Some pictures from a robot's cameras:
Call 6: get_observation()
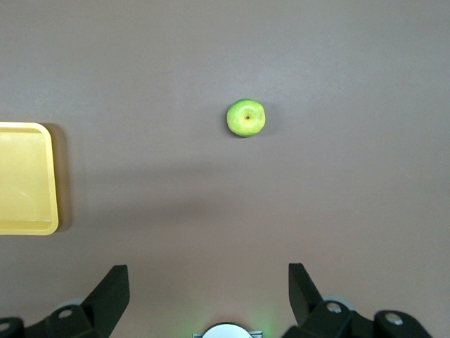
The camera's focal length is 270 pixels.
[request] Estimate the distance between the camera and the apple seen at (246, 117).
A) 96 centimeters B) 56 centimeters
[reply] B
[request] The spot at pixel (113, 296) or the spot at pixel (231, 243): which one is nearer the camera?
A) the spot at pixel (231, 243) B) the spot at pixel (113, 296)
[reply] B
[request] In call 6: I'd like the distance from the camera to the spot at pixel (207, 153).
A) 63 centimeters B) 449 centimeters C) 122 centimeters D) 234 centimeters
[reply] A
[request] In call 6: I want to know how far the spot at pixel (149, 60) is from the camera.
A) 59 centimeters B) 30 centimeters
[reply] A
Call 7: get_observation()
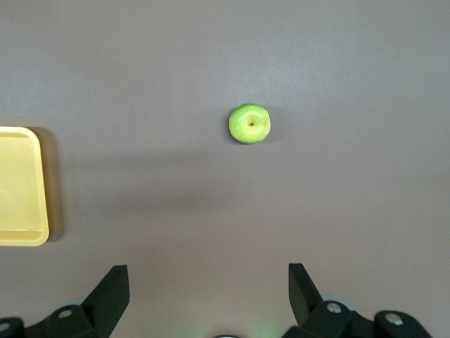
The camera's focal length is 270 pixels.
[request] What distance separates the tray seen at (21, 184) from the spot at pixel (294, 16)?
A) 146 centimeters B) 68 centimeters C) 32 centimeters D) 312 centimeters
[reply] B
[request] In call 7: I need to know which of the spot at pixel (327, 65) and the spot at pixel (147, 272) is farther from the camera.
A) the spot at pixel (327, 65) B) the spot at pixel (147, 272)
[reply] B
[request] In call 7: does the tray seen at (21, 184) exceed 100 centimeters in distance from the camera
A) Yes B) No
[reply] B
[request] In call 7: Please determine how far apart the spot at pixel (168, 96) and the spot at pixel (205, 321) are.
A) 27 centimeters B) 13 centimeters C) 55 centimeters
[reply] C
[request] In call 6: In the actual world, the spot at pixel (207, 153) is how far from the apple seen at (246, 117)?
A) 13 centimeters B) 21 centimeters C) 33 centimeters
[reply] A
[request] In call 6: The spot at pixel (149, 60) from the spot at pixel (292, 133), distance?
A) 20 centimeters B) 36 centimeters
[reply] B
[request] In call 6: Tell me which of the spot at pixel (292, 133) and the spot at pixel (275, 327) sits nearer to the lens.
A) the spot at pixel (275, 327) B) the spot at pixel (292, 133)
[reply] B
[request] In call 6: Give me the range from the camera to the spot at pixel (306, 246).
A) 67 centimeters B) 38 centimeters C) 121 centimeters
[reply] A
